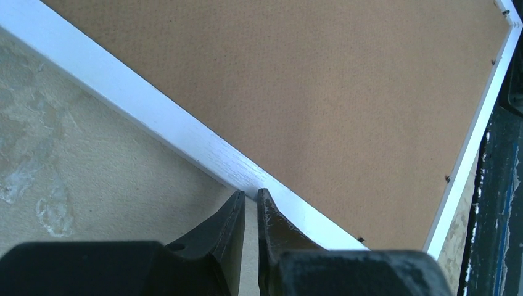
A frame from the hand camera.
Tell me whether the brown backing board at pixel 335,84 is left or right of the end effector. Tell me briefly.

Right, I think.

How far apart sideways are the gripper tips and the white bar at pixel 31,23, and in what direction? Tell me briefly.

Should be 9.6 centimeters left.

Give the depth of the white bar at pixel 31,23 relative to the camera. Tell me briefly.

Maybe 11.6 centimeters.

